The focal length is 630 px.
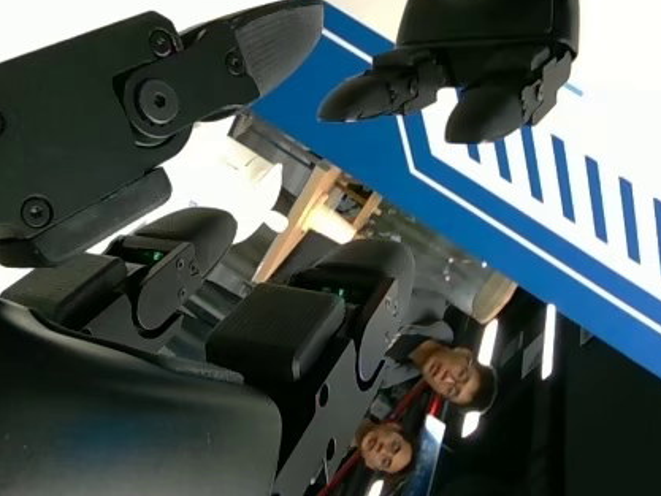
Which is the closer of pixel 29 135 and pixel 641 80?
pixel 29 135

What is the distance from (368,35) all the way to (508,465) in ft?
12.688

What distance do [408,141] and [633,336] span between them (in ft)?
1.777

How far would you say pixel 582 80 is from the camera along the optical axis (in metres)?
1.010

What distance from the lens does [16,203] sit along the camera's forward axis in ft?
0.231

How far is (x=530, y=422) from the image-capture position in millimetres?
4404

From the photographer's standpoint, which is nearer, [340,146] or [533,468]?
[340,146]

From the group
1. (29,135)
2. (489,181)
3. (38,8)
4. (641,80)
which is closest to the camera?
(29,135)

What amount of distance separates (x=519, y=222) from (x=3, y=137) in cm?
117.4

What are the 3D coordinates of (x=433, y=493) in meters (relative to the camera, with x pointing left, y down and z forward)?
(-0.737, 1.775, 4.655)

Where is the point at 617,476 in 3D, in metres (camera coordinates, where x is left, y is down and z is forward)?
(-1.520, 1.212, 3.479)

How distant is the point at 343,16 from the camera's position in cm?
110.0

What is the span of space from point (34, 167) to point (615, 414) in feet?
13.783

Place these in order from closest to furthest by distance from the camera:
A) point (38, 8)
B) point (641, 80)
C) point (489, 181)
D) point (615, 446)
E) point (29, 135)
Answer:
point (29, 135) → point (38, 8) → point (641, 80) → point (489, 181) → point (615, 446)

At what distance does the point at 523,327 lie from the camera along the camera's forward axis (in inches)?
205.64

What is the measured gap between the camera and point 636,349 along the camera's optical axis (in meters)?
1.190

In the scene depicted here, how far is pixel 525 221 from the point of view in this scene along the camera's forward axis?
1.173 meters

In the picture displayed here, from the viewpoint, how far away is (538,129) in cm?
108.2

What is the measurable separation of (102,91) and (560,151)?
1.103 m

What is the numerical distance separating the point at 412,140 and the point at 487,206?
18.5 centimetres

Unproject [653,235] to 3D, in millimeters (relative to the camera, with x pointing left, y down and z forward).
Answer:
(-545, -23, 1095)

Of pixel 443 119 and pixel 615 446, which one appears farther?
pixel 615 446

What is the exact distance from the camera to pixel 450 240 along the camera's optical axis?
48.69 inches
